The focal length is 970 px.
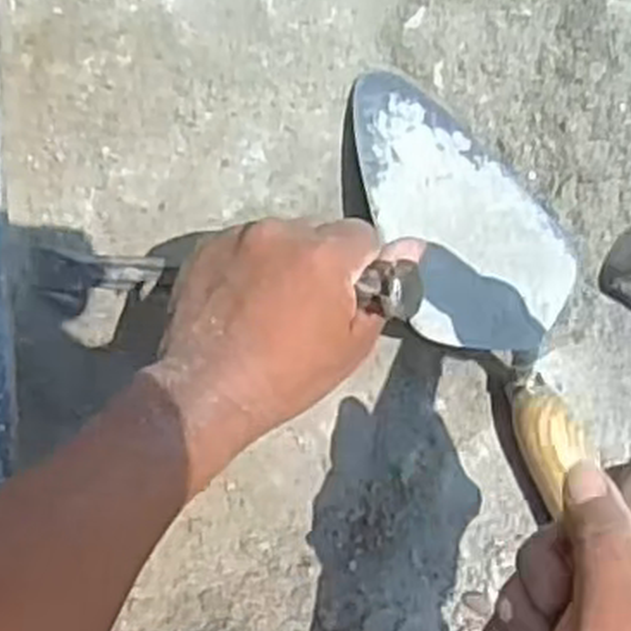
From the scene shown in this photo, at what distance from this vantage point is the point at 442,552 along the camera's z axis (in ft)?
1.73

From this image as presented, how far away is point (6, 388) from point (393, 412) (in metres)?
0.21

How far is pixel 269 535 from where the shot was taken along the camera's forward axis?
1.777ft

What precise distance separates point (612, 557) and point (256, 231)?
19.3 cm

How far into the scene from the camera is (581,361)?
52.7 cm

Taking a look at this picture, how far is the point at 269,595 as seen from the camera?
0.54 metres

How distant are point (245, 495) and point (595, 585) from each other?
263 millimetres

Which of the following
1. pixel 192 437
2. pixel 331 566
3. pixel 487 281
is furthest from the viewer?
pixel 331 566

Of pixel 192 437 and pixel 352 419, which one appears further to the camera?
pixel 352 419

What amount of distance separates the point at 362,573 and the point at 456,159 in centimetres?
23.0

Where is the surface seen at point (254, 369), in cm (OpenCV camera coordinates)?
(-2.5, 2.2, 39.5)

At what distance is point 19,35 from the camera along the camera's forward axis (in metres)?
0.53

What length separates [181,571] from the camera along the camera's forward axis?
546 millimetres

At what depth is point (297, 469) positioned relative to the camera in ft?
1.78

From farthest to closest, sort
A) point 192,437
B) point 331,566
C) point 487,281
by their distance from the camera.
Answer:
point 331,566
point 487,281
point 192,437

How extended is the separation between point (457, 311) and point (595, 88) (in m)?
0.15

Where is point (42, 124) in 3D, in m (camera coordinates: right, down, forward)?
(-0.146, -0.101, 0.535)

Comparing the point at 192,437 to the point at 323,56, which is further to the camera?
the point at 323,56

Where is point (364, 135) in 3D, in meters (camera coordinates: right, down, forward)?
(0.026, -0.095, 0.520)

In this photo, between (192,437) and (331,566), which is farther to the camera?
(331,566)

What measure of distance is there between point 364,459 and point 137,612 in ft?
0.51

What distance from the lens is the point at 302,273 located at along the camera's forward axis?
1.294ft

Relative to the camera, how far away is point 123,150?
21.19 inches
